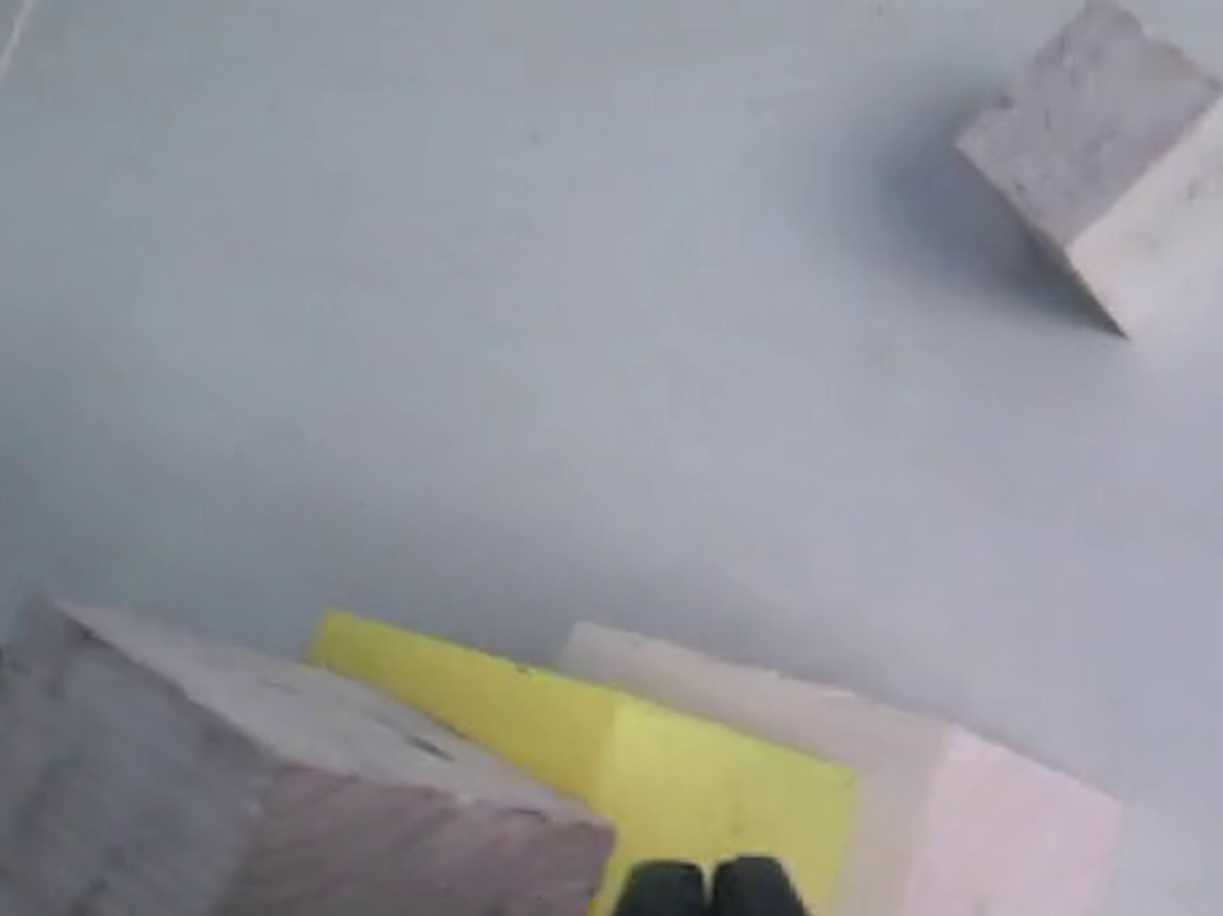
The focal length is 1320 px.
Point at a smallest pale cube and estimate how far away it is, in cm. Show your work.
Position in the image: (1114, 145)
Opposite edges: (1034, 59), (1217, 255)
Apparent size = sqrt((1217 - 1034)^2 + (255 - 59)^2) = 268 px
True size ≈ 5.4 cm
Distance from the camera = focal length * true size / apparent size = 1320 * 5.4 / 268 = 26.6 cm
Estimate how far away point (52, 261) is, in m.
0.60
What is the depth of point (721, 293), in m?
0.35
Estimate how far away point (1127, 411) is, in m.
0.28
